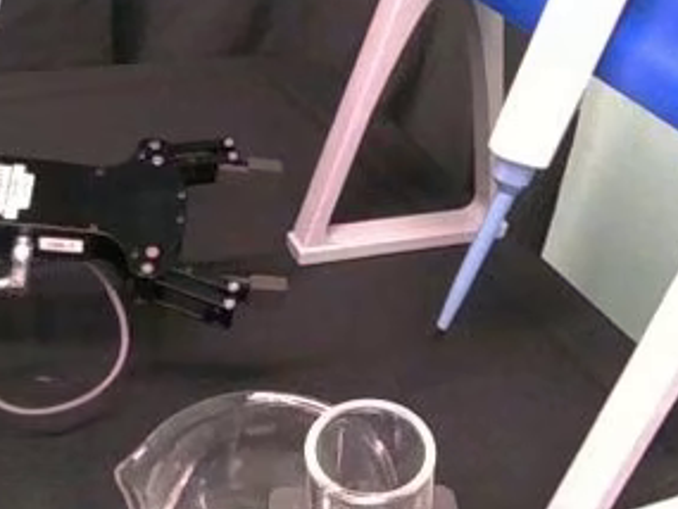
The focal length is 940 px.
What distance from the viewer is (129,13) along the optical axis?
0.861 metres

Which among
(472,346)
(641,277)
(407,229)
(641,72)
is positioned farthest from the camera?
(641,277)

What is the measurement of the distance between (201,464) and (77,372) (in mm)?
192

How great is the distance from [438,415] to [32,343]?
23.5 cm

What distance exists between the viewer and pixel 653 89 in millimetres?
399

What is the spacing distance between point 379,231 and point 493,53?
0.477 feet

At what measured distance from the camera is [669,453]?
0.525 m

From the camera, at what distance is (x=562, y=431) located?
0.534 metres

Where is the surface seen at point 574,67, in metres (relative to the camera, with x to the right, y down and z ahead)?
(0.103, -0.082, 0.413)

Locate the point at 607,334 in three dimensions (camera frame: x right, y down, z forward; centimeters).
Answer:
(17.4, 5.2, 62.0)

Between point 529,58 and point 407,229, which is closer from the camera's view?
point 529,58

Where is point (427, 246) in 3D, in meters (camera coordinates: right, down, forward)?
(0.062, -0.006, 0.675)

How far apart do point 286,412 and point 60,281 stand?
0.919 feet

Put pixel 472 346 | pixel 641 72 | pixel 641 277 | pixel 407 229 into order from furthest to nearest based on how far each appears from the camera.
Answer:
pixel 641 277, pixel 407 229, pixel 472 346, pixel 641 72

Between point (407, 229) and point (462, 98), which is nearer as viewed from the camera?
point (407, 229)

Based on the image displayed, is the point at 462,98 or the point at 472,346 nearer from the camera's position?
the point at 472,346

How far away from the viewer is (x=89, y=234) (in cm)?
44.6

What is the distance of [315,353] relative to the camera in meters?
0.560

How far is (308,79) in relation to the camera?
89.4cm

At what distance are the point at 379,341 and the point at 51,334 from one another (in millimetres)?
196

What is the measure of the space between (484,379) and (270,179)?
0.251m

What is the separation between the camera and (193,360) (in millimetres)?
541

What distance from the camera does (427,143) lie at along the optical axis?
1.027 m
